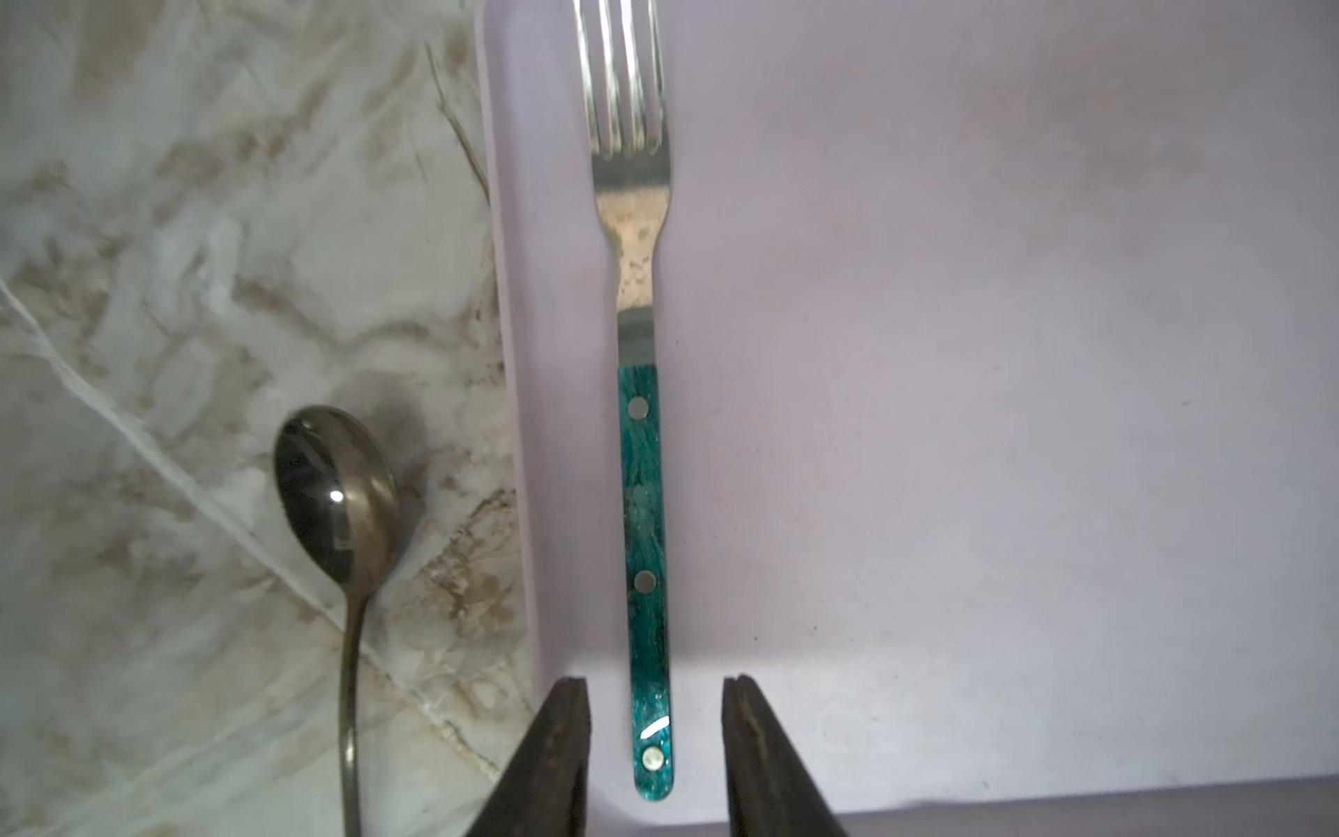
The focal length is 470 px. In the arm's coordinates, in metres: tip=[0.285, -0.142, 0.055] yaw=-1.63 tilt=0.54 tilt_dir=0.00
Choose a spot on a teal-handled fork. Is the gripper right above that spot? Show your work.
Teal-handled fork: at (630, 149)
Going straight down, the gripper lands at: (668, 631)
Error right in the picture ≈ -0.010 m
Error up in the picture ≈ 0.133 m
Picture right, in the arm's axes = (cos(yaw), sin(yaw)) = (cos(-1.63), sin(-1.63)) = (-0.059, -0.998)
Picture up, in the arm's axes = (-sin(yaw), cos(yaw)) = (0.998, -0.059)
Move = error right × picture right + error up × picture up = -0.010 × (-0.059, -0.998) + 0.133 × (0.998, -0.059) = (0.133, 0.002) m
New position = tip + move = (0.285, -0.142) + (0.133, 0.002) = (0.418, -0.140) m
Length of the move = √(0.133² + 0.002²) = 0.133 m
Lined up (within 0.02 m)? 0.133 ≥ 0.02, so no
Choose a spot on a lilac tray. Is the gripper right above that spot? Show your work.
Lilac tray: at (997, 283)
Going straight down, the gripper lands at: (668, 631)
Error right in the picture ≈ 0.097 m
Error up in the picture ≈ 0.092 m
Picture right, in the arm's axes = (cos(yaw), sin(yaw)) = (cos(-1.63), sin(-1.63)) = (-0.059, -0.998)
Picture up, in the arm's axes = (-sin(yaw), cos(yaw)) = (0.998, -0.059)
Move = error right × picture right + error up × picture up = 0.097 × (-0.059, -0.998) + 0.092 × (0.998, -0.059) = (0.086, -0.102) m
New position = tip + move = (0.285, -0.142) + (0.086, -0.102) = (0.371, -0.244) m
Length of the move = √(0.086² + (-0.102)²) = 0.133 m
Lined up (within 0.02 m)? 0.133 ≥ 0.02, so no
